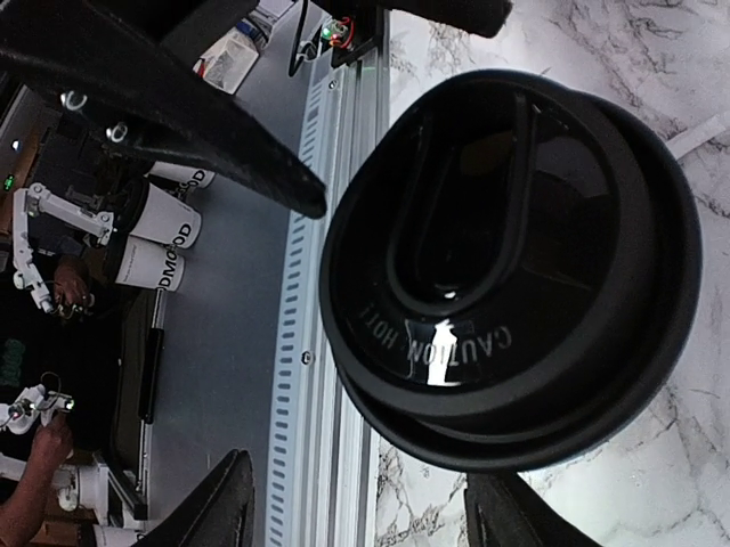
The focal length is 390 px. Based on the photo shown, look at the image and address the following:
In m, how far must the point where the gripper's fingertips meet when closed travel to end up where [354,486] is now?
0.165

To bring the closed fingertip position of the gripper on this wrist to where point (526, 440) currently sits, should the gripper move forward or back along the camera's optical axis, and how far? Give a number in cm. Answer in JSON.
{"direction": "back", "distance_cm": 3.5}

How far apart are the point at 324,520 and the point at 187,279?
42.0 cm

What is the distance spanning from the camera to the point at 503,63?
0.751ft

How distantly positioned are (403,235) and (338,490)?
225mm

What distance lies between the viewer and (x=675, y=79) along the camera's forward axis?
0.141 m

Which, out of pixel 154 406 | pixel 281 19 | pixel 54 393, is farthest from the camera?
pixel 54 393

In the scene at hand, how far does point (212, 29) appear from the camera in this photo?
10.5cm

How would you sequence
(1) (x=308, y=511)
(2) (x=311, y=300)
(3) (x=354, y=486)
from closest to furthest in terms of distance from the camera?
(3) (x=354, y=486) < (1) (x=308, y=511) < (2) (x=311, y=300)

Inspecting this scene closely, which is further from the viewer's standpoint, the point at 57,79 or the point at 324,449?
the point at 324,449

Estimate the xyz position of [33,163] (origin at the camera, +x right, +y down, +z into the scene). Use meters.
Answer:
(-2.579, -0.863, 2.333)

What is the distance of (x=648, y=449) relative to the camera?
121 mm

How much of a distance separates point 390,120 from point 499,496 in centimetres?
28.6

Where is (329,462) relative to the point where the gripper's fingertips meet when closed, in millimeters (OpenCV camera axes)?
(-20, 83, 161)

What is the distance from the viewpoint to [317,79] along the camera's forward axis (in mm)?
419

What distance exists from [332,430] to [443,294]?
0.717 feet

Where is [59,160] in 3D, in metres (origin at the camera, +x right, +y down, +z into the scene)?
(-2.367, -0.890, 2.446)

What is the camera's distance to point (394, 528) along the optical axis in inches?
7.79

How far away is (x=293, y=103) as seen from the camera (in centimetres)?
44.6

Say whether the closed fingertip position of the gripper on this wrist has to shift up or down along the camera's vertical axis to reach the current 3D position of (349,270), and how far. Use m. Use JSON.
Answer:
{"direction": "up", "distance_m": 0.052}

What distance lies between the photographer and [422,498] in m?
0.192

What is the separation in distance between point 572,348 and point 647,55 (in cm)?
21.3

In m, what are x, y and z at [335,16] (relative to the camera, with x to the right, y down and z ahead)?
(-0.023, -0.291, 0.385)

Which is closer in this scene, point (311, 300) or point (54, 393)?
point (311, 300)

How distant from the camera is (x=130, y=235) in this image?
51.2 cm
